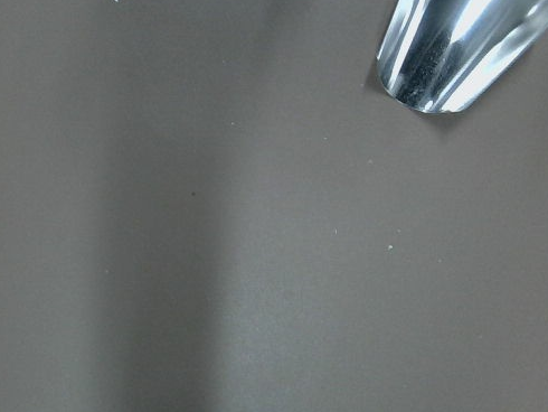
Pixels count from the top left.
**Question:** Quick one: depth of the spot at pixel (494, 355)?
[A] 37.1 cm
[B] 64.5 cm
[C] 12.3 cm
[D] 21.4 cm
**Answer:** [A] 37.1 cm

**Question:** The spot at pixel (470, 47) or the spot at pixel (244, 361), which one's closer?
[A] the spot at pixel (244, 361)
[B] the spot at pixel (470, 47)
**Answer:** [B] the spot at pixel (470, 47)

**Question:** What is the distance between the camera and the spot at pixel (493, 314)?
[A] 36.6 cm
[B] 24.9 cm
**Answer:** [A] 36.6 cm

**Question:** Please report the distance between the lens and the spot at pixel (546, 389).
[A] 37.5 cm
[B] 66.0 cm
**Answer:** [A] 37.5 cm

